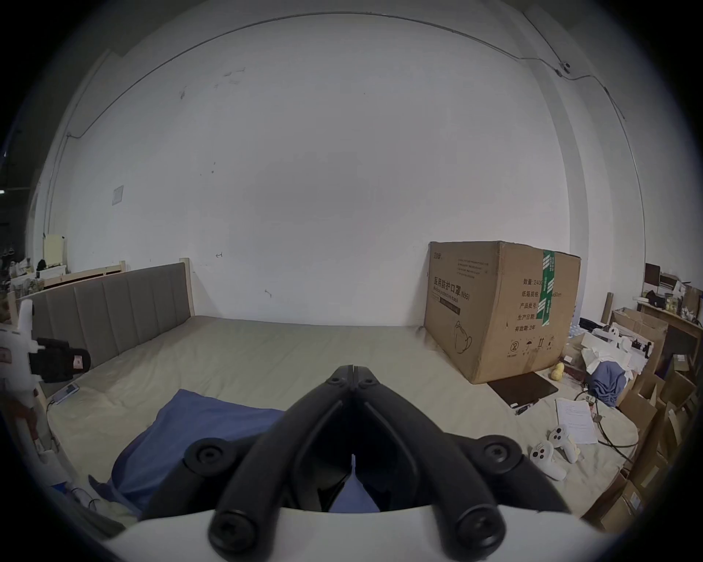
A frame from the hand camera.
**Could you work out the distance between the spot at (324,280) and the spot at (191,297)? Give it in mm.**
About 948 mm.

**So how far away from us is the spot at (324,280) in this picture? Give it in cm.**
About 115.9 cm.

